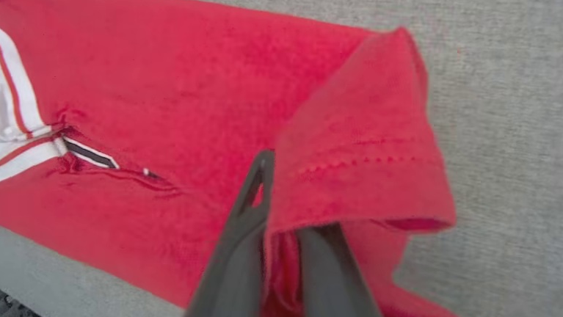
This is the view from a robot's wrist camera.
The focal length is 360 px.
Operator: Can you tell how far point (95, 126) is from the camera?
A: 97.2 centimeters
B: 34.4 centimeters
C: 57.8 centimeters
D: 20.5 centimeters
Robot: D
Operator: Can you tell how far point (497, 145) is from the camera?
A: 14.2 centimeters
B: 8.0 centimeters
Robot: A
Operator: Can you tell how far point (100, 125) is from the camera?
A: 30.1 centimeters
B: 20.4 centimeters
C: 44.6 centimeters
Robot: B
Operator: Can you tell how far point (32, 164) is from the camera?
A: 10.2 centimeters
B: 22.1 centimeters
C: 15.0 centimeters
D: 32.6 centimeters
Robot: B
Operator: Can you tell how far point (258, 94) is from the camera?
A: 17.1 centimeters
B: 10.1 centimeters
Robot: A
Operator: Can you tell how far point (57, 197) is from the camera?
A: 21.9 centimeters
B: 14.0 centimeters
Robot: A
